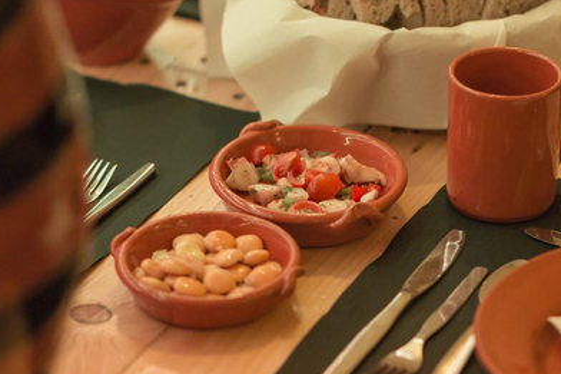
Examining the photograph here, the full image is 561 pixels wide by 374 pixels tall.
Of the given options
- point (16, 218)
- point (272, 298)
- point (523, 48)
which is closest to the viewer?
point (16, 218)

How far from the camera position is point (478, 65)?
3.31 feet

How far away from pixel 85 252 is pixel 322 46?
51 centimetres

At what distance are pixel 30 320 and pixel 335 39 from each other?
58cm

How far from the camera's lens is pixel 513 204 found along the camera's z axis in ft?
3.25

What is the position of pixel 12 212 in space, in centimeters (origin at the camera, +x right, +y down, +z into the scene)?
(-12, 1, 54)

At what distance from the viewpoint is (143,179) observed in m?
1.08

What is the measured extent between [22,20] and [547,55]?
0.70 m

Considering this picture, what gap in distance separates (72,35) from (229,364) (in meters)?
0.52

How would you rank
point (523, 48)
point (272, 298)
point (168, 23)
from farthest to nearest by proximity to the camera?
point (168, 23) → point (523, 48) → point (272, 298)

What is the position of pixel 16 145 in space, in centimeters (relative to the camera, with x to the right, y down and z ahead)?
(-11, -2, 53)

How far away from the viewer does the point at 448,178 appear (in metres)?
1.02

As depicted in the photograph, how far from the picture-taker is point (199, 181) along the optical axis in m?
1.08

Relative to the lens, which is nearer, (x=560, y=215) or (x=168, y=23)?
(x=560, y=215)

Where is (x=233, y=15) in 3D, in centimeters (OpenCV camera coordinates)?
(-4, -17, 117)

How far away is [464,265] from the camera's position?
95 centimetres

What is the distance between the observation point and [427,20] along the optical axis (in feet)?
3.68

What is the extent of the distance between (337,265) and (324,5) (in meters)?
0.29

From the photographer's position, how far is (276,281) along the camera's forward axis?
877 mm

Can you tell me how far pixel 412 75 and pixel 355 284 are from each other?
251mm

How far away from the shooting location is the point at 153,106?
1205 millimetres

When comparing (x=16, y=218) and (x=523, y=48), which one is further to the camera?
(x=523, y=48)

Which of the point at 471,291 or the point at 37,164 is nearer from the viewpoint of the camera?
the point at 37,164
